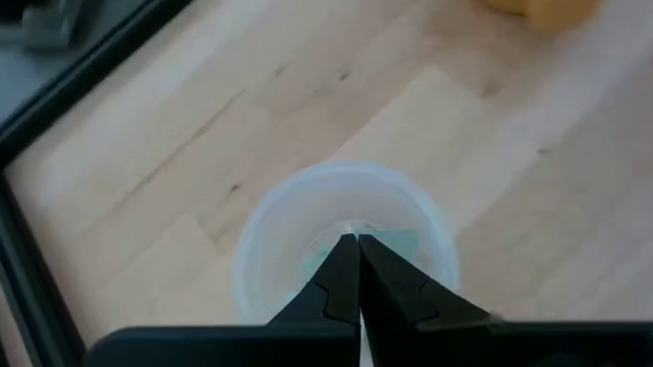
which one is more distant the surface at <137, 203> or the surface at <412, 173>
surface at <137, 203>
I want to know how far the surface at <59, 292> is from the camera. Measure in cm. Just the number.
25.5
In this picture, how far from the camera is the surface at <45, 254> (cm)? Just the number.
26.9
